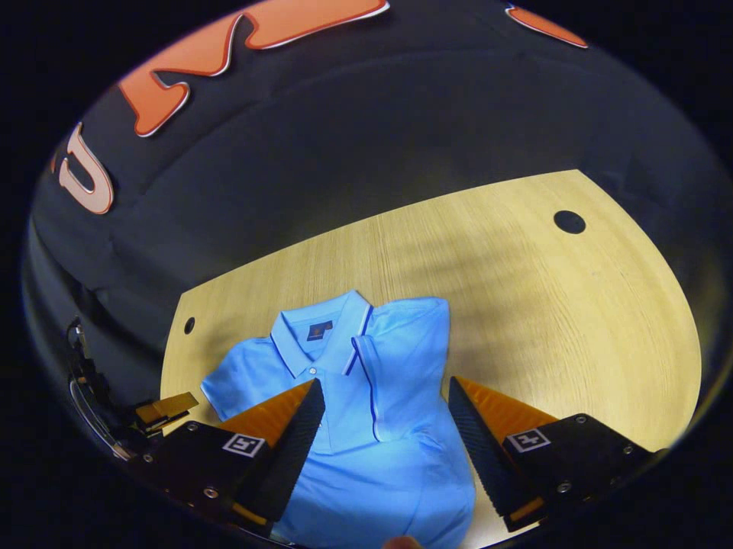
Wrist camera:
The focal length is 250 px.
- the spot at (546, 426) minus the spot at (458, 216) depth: -30.4 centimeters
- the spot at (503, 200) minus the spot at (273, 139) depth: 9.0 centimeters
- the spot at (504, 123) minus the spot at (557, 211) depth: -4.8 centimeters
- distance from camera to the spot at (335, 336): 30.6 centimeters
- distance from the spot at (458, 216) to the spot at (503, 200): 8.8 centimeters
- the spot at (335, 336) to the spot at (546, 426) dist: 27.2 centimeters
